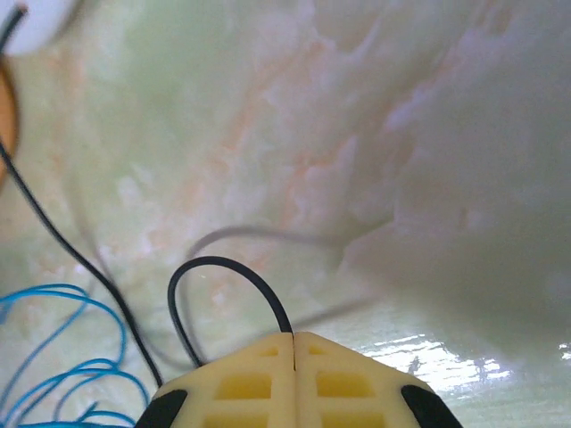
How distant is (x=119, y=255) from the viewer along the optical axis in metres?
0.169

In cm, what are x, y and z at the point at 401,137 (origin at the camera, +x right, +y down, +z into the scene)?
(3.4, -2.3, 10.3)

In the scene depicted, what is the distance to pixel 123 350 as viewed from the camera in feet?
0.582

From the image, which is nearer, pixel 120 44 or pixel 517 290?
pixel 517 290

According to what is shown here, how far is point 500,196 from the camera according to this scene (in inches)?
3.69

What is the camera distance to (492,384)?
101 mm

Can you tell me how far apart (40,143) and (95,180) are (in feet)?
0.158

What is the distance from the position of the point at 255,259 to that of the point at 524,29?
4.20 inches

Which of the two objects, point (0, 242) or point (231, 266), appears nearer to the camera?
point (231, 266)

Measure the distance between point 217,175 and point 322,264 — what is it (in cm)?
5.3

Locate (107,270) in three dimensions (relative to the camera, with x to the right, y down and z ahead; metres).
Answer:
(-0.091, 0.028, 0.175)

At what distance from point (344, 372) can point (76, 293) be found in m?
0.176

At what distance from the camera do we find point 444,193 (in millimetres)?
100

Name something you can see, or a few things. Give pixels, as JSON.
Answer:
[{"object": "blue cable", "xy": [62, 356]}, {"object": "black cable", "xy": [226, 262]}]

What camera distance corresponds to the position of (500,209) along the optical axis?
0.094m

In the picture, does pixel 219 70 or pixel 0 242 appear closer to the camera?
pixel 219 70

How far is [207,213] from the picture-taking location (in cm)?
14.0

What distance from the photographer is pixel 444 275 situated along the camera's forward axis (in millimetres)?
103
